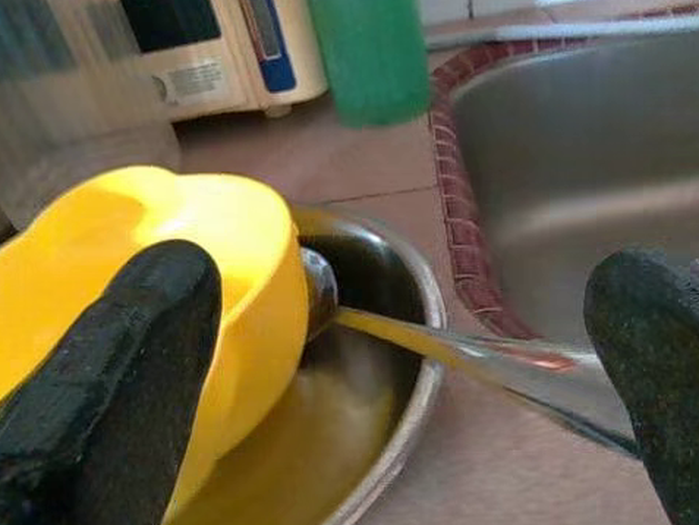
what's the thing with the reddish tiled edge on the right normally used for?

It's a sink, normally used for washing dishes and draining water.

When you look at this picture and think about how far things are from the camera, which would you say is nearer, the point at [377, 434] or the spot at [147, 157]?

The nearer to the camera, of the point at [377, 434] and the spot at [147, 157], is the point at [377, 434].

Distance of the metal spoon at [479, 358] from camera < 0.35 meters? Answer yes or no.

yes

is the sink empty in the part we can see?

yes, looks empty

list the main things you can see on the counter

yellow container, metal bowl, spoon, green container, cream appliance, sink

